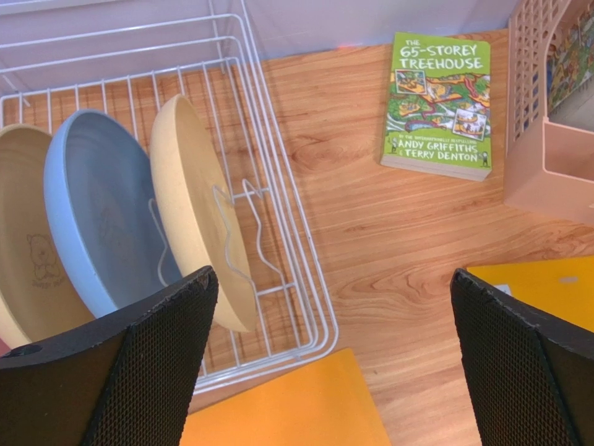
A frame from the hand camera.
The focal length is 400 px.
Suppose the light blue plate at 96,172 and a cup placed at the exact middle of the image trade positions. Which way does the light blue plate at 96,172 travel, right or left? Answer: right
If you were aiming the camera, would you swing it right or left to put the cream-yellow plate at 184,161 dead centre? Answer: left
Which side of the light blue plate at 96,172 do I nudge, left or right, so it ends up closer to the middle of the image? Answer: left
